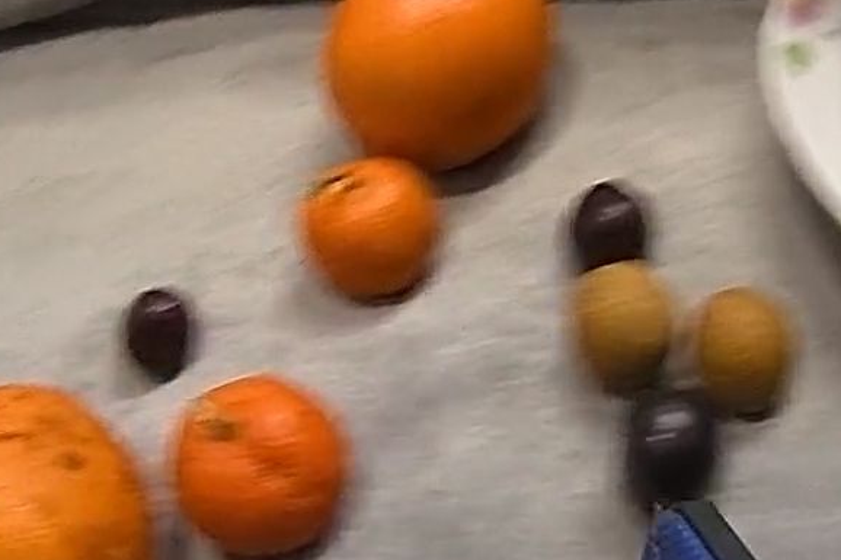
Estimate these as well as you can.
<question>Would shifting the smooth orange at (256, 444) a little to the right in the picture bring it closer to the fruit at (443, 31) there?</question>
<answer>Yes</answer>
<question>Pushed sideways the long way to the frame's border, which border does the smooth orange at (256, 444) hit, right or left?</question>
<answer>Right</answer>
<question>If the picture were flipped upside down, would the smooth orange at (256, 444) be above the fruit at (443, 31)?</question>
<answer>Yes</answer>
